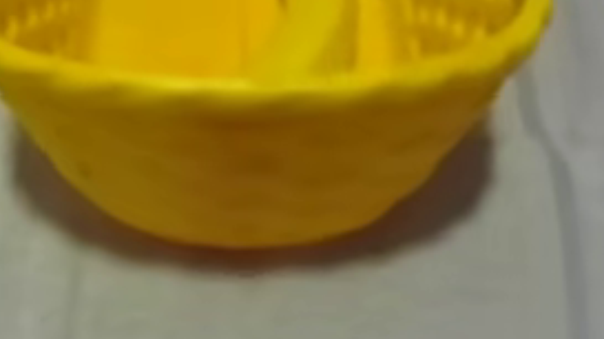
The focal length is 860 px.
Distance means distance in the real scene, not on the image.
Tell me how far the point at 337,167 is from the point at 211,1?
0.499 feet

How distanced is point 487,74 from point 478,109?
0.025 meters

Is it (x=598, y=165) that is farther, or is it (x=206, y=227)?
(x=598, y=165)

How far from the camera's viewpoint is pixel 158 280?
295 millimetres

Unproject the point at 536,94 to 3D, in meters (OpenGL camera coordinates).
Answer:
(0.100, 0.033, -0.356)

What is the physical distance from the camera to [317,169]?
24.4cm

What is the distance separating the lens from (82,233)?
30.3cm

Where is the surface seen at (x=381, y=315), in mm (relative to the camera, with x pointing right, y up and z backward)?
(28, -50, -293)

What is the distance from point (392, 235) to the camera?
312 millimetres

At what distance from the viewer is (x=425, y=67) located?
217 mm

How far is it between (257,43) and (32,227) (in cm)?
12.0

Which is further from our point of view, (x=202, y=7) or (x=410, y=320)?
(x=202, y=7)

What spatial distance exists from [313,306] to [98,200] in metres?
0.081

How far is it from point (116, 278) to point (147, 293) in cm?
1.3

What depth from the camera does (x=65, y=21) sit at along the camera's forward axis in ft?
1.075

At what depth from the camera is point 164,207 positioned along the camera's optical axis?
0.866 feet

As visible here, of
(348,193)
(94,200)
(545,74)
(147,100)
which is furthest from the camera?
(545,74)

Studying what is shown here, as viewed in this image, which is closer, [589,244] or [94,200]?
[94,200]

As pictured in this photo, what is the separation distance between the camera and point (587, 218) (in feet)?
1.059

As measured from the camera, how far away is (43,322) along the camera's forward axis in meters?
0.282

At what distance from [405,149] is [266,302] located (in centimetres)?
8.1

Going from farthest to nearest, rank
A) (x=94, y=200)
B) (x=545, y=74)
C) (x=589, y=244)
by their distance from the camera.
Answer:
(x=545, y=74)
(x=589, y=244)
(x=94, y=200)

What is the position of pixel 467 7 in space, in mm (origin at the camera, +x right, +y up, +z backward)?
(60, 59, -306)
